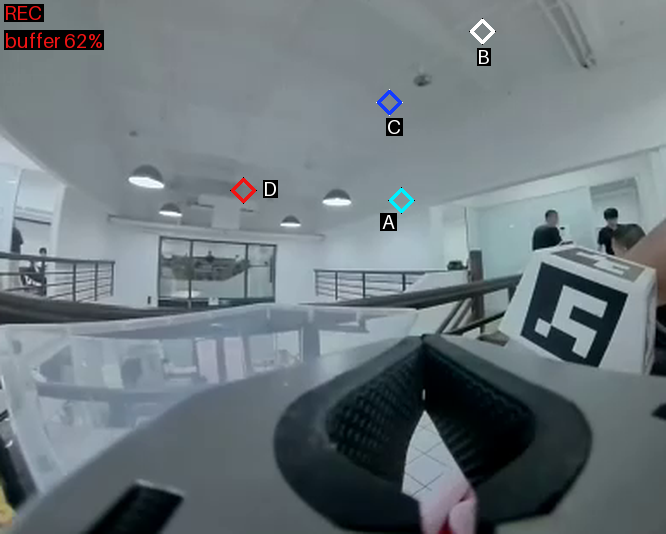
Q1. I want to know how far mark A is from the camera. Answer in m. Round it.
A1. 4.7 meters.

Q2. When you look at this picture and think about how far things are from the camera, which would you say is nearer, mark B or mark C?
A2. Mark B.

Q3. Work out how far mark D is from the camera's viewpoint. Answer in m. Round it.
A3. 6.8 meters.

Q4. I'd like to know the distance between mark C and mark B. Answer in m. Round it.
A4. 1.8 meters.

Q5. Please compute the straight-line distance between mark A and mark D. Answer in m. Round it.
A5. 4.3 meters.

